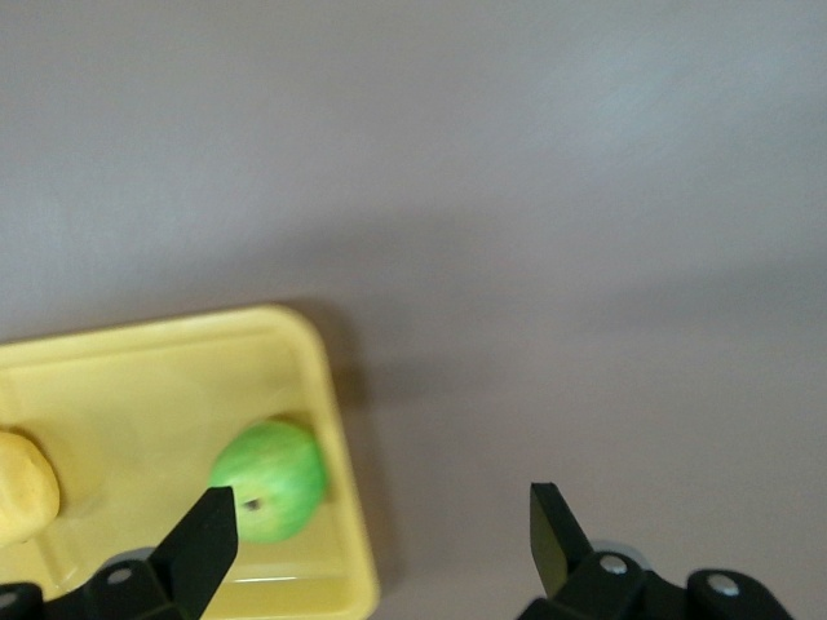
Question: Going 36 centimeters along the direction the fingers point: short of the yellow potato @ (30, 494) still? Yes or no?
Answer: No

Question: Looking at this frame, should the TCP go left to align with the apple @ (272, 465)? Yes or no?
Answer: Yes

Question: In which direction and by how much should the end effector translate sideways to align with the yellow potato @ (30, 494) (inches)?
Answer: Left by 11.4 inches

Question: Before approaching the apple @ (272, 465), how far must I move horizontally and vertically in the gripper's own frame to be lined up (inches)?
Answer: Left by 3.3 inches, down by 2.4 inches

